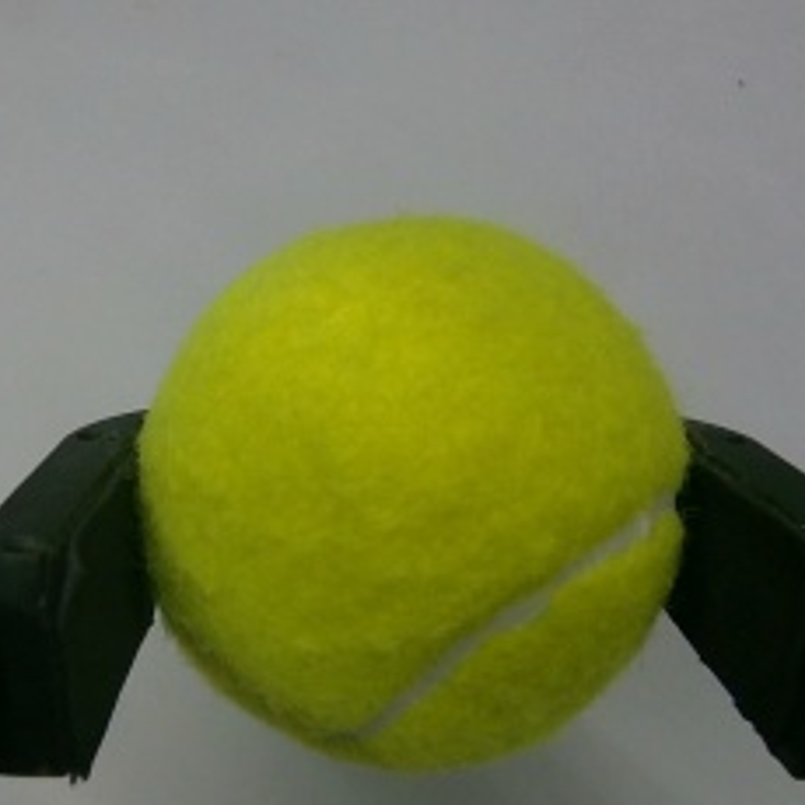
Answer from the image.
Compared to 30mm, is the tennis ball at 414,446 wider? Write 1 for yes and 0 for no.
1
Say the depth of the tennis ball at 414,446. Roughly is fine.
71mm
